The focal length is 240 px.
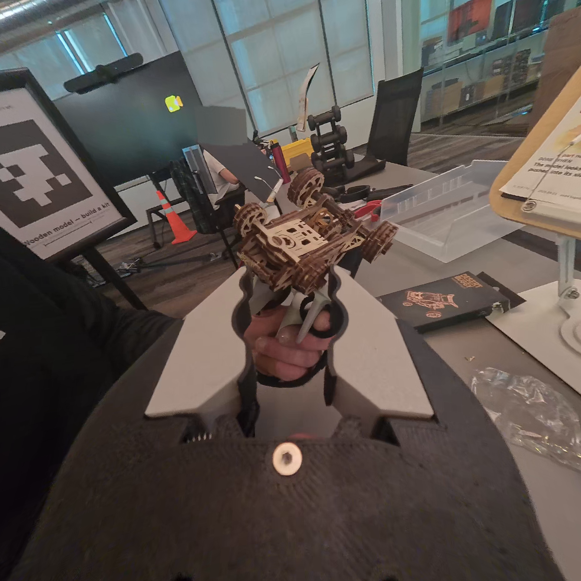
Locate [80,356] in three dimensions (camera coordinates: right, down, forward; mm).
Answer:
(-232, 74, 270)

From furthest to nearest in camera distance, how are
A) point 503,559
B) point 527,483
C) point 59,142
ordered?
point 59,142
point 527,483
point 503,559

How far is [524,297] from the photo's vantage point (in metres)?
0.389

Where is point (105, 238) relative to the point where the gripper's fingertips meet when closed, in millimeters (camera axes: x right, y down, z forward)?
(-449, -112, 440)

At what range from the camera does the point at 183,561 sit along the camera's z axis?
38 mm

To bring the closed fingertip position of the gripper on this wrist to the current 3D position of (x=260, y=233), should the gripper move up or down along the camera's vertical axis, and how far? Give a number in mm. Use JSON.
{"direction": "up", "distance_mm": 19}

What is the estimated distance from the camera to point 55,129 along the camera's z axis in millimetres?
498

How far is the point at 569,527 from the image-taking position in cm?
20.6

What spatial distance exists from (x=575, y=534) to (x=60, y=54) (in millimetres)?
6065

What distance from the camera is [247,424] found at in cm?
35.7

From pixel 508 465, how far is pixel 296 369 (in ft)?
0.646

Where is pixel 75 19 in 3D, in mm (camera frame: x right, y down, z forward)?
(-2959, -3739, 3359)

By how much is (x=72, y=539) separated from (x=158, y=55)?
5.266 meters

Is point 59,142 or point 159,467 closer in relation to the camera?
point 159,467

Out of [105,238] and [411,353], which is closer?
[411,353]

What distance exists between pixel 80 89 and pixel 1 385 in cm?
396.8

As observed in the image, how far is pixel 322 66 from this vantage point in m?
4.157

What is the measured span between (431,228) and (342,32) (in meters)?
5.220

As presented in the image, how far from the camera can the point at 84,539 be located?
39 mm

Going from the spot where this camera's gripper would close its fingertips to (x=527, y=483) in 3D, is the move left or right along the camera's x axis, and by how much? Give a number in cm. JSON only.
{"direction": "right", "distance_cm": 22.7}

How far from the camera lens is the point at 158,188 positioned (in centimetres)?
330.5

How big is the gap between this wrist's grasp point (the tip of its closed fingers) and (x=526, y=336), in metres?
0.385

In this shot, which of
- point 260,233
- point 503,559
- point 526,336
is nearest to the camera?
point 503,559

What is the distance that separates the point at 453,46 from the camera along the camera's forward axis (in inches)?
151.22

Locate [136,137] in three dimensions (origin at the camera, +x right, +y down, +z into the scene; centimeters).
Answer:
(-192.1, -190.2, 303.7)

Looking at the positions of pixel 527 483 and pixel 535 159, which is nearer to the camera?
pixel 527 483

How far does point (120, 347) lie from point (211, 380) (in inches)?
13.05
